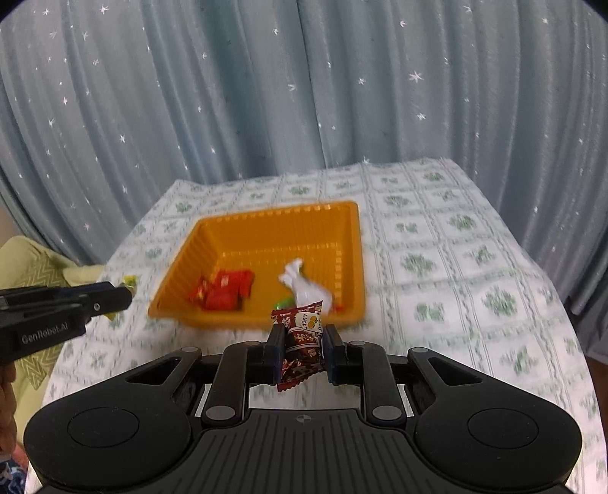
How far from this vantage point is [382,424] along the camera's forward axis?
0.179 feet

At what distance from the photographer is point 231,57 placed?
1.900ft

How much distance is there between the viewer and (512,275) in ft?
1.071

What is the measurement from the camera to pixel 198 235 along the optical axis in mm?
451

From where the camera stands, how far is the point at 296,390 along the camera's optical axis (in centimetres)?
29.4

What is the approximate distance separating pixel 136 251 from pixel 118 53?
553mm

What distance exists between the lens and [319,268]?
1.391 ft

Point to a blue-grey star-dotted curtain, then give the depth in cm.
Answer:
[304, 95], 57.7 cm

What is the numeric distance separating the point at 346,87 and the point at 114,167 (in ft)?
2.426

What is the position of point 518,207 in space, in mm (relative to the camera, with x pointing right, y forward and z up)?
(683, 703, 174)

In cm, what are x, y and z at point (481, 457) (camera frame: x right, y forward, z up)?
(3.4, 3.7, -3.8)

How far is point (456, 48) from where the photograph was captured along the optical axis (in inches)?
18.14

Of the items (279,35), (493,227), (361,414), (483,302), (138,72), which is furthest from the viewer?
(138,72)

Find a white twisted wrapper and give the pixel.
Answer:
(304, 287)

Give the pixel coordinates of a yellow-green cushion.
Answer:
(37, 265)

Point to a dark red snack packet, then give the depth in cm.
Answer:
[302,342], 13.5 cm

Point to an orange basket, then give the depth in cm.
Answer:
(266,217), 44.7 cm

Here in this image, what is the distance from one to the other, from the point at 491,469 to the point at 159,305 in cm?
38.4

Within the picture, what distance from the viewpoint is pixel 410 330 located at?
319 mm

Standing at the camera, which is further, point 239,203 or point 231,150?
point 231,150

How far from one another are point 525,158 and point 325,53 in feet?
2.060

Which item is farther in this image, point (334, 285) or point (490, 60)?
point (490, 60)
